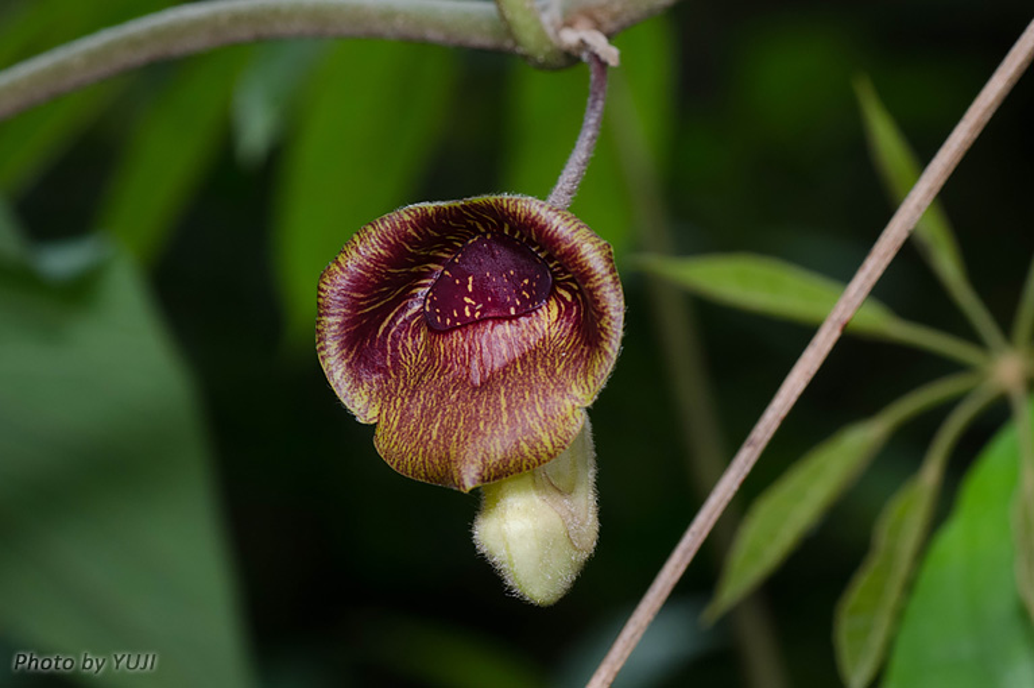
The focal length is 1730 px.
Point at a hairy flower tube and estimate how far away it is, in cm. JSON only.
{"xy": [471, 333], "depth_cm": 15.8}
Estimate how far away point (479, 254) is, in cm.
15.9
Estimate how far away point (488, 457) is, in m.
0.148
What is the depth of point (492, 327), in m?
0.159
